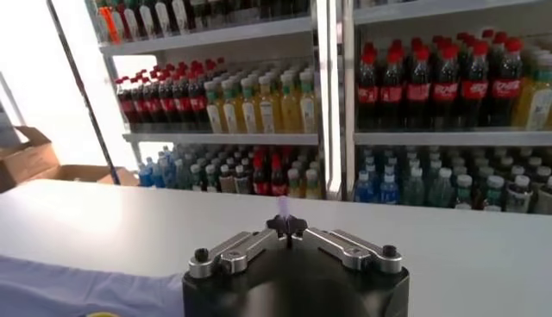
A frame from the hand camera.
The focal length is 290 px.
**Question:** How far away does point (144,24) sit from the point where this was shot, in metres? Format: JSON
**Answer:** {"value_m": 1.046}

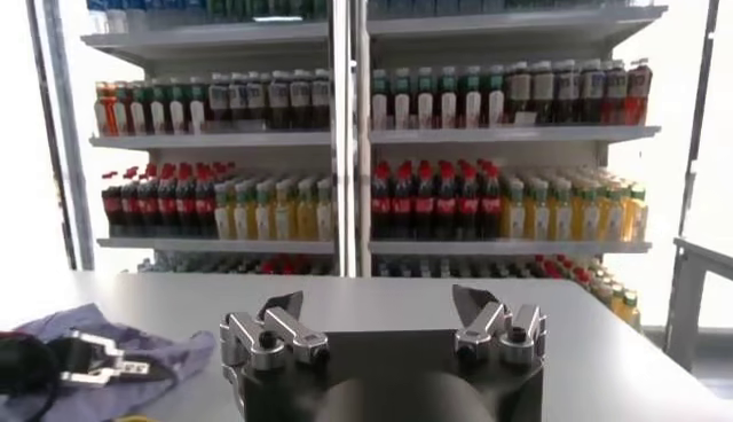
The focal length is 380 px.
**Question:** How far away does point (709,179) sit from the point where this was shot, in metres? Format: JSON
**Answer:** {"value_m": 1.229}

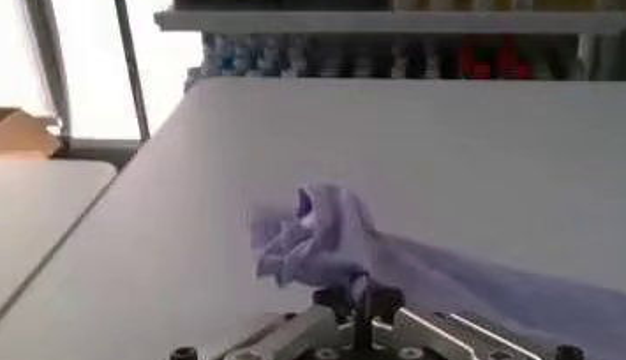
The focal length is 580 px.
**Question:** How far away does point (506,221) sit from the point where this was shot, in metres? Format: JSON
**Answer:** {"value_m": 0.391}

